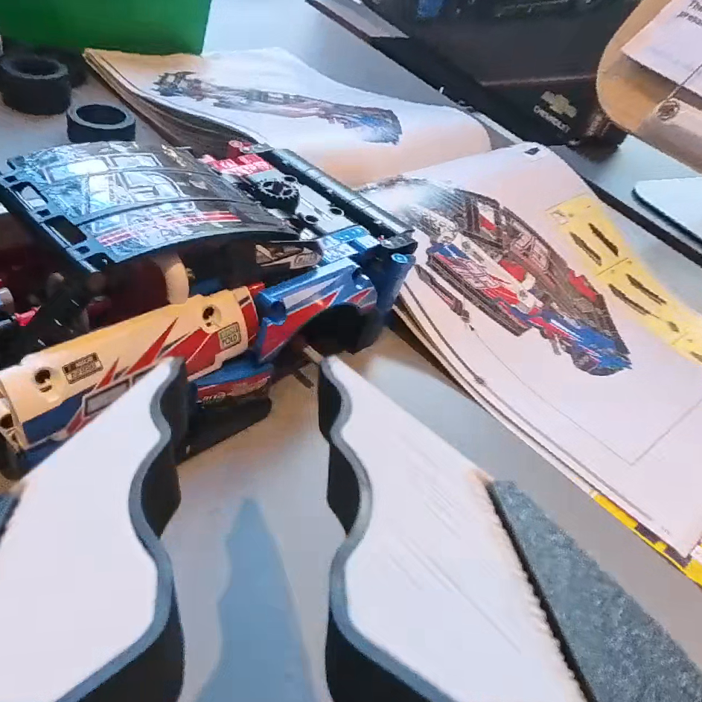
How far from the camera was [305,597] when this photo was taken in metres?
0.188

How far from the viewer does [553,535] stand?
8.9 cm

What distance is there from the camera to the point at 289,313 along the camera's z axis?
0.230 metres

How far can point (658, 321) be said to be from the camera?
38.8cm

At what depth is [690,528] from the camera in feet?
0.871

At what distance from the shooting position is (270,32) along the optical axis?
644 mm
